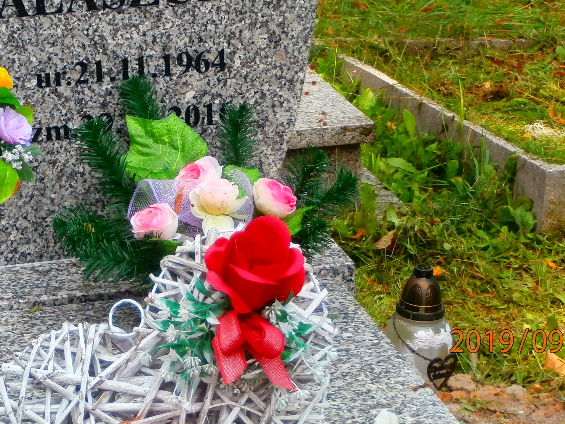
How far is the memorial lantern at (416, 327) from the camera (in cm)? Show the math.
Edges: (414, 267), (444, 387)
Real size ~ 18.5 cm
Size in pixels = sqrt((444 - 414)**2 + (387 - 267)**2) = 124 px
Focal length ~ 2070 px
Distance from the camera = focal length * real size / size in pixels = 2070 * 18.5 / 124 = 308.8 cm
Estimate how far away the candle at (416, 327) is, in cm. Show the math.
Edges: (414, 268), (444, 386)
Real size ~ 18.3 cm
Size in pixels = sqrt((444 - 414)**2 + (386 - 268)**2) = 122 px
Distance from the camera = focal length * real size / size in pixels = 2070 * 18.3 / 122 = 310.5 cm
